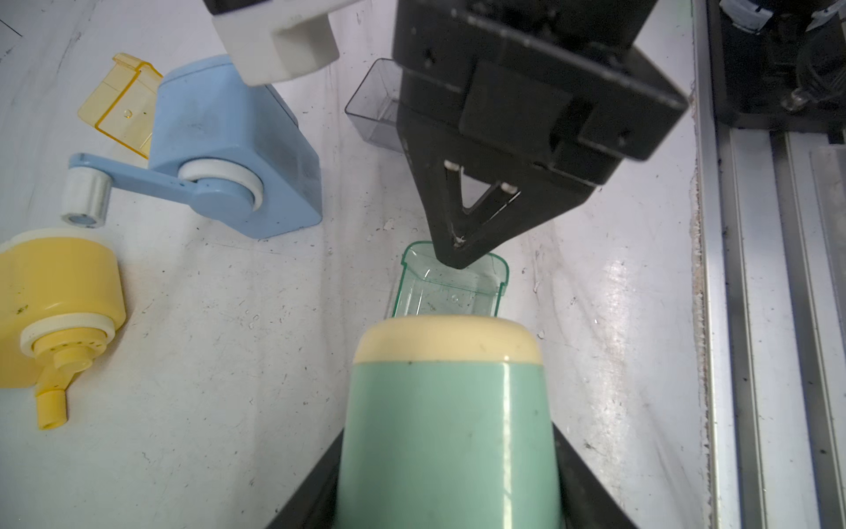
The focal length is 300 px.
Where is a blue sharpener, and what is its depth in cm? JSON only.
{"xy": [230, 150], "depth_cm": 13.4}
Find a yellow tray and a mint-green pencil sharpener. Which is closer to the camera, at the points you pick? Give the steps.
Yellow tray: pixel (120, 100), depth ≈ 21.6 cm
Mint-green pencil sharpener: pixel (452, 435), depth ≈ 6.4 cm
Depths: 6.4 < 21.6
Answer: mint-green pencil sharpener
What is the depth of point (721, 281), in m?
0.160
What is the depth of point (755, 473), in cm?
13.2
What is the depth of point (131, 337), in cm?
19.1
